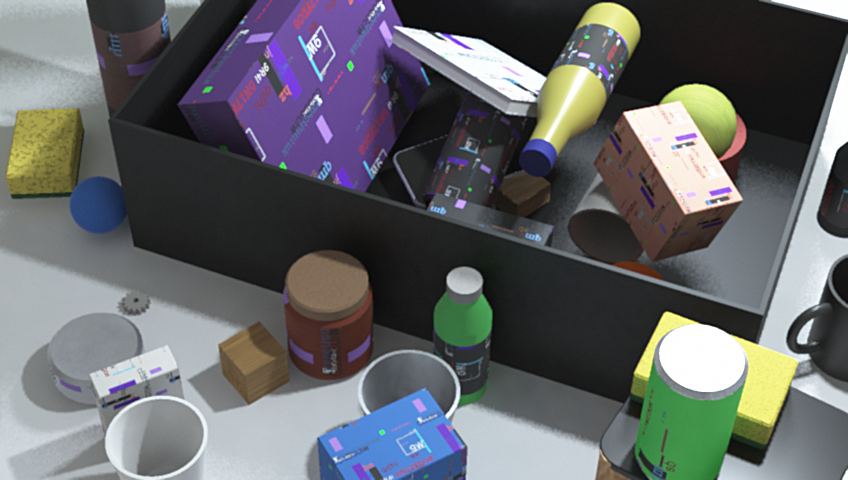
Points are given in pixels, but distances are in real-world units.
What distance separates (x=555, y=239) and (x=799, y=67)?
0.31 m

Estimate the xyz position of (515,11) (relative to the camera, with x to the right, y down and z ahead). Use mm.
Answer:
(98, -245, 1575)

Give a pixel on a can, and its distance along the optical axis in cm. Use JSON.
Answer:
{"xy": [475, 153], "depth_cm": 140.7}

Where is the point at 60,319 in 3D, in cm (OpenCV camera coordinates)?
(-34.3, 7.5, 138.5)

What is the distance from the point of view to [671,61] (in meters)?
1.54

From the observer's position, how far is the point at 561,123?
1.32m

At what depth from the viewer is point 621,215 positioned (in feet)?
4.31

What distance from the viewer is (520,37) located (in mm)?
1598

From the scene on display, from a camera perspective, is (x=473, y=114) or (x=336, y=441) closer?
(x=336, y=441)

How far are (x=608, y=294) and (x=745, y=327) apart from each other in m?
0.12

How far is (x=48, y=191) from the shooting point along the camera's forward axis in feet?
4.87

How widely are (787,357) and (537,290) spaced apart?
0.23 m

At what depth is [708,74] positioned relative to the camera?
60.44 inches

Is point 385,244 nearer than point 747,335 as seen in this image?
No

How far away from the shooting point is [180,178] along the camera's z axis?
4.403ft

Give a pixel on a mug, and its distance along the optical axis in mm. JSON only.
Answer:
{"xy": [826, 325], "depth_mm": 1317}

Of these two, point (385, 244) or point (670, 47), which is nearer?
point (385, 244)

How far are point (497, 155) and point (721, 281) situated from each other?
0.25 meters

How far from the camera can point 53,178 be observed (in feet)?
4.83
